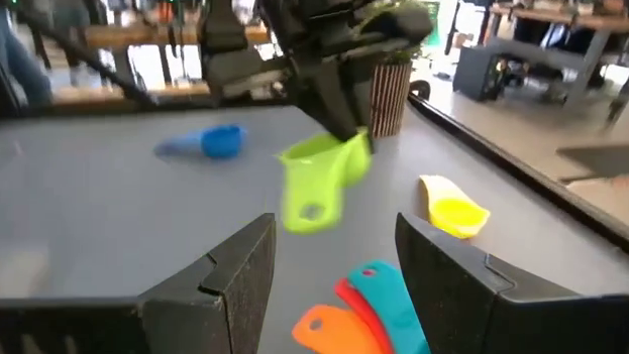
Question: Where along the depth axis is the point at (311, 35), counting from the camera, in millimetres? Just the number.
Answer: 238

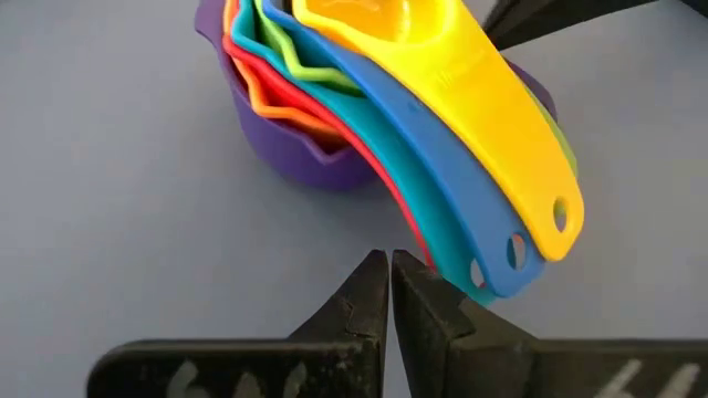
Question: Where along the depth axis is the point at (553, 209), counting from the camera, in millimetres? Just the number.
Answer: 111

